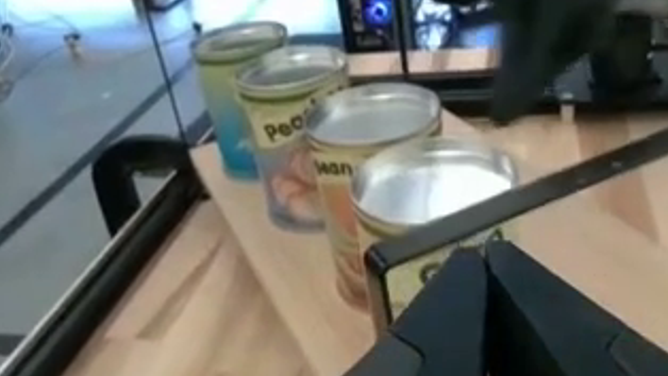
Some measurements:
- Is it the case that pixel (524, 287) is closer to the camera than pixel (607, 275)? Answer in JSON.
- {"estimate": true}
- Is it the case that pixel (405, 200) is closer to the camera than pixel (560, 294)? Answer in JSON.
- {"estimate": false}
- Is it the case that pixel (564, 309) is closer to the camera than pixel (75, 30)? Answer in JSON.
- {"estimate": true}
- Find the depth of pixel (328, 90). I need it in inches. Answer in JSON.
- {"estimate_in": 15.6}
